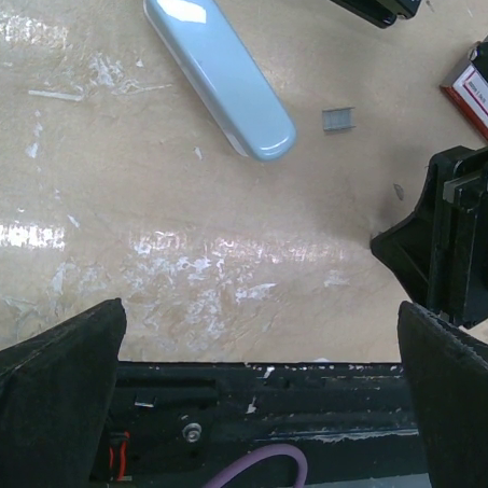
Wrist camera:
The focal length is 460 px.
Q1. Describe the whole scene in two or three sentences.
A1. A worn beige tabletop holds a glossy light-blue object, a small strip of metal staples and a few black items near the top and right edges. Dark gripper fingers reach in from the lower left and lower right. Along the bottom is a dark area with a screw and a curved purple cable or tube.

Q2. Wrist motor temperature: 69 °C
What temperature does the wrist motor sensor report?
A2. 69 °C

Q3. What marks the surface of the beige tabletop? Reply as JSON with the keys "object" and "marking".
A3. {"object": "beige tabletop", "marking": "whitish scuffs and flaking patches"}

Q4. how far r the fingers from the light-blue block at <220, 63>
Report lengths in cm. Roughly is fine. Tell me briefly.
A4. From the fingertips, the distance to the light-blue block at <220, 63> comes to 13 cm.

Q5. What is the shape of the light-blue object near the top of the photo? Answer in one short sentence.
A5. It is long and narrow with a rounded end.

